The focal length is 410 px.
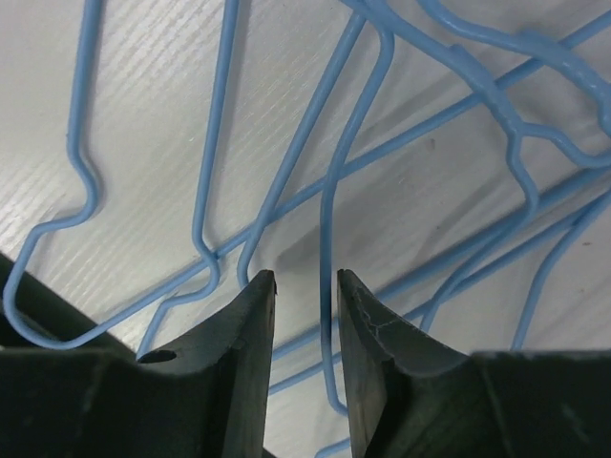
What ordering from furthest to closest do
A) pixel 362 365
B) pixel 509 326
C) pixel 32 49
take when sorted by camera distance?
pixel 509 326, pixel 32 49, pixel 362 365

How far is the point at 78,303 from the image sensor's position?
0.172 meters

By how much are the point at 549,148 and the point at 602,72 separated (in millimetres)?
25

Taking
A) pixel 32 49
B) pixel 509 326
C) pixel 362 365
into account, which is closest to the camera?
pixel 362 365

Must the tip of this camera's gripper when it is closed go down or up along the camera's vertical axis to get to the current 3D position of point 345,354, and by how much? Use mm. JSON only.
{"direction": "down", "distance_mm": 18}

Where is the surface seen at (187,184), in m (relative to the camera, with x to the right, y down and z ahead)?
(-0.041, -0.016, 0.146)

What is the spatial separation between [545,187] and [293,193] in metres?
0.086

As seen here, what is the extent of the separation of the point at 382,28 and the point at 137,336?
0.153m

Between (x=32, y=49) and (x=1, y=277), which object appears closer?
(x=32, y=49)

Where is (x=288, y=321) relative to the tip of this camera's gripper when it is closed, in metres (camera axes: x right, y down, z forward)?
(-0.007, 0.020, 0.020)

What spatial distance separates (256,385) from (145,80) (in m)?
0.099

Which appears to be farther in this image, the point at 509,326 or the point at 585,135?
the point at 509,326

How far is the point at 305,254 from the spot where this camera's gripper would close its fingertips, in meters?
0.010

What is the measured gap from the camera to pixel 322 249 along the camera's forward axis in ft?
0.499

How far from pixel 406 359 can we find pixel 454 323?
0.105 m

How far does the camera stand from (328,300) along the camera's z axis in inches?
6.33

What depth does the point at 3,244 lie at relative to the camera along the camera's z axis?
0.529 feet

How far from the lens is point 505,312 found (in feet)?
0.530

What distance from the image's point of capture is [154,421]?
1.71 inches

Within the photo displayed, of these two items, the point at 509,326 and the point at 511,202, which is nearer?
the point at 511,202

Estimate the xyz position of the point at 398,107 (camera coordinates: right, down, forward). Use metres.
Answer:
(0.029, -0.038, 0.130)

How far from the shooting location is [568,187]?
0.452 ft

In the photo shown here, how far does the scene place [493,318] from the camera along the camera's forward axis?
6.42 inches

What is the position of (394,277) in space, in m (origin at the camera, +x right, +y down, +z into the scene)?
(0.034, 0.018, 0.157)

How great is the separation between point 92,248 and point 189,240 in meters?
0.039

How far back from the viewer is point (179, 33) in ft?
0.407

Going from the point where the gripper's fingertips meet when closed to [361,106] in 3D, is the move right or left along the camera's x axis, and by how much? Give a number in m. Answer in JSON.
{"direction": "right", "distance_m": 0.018}
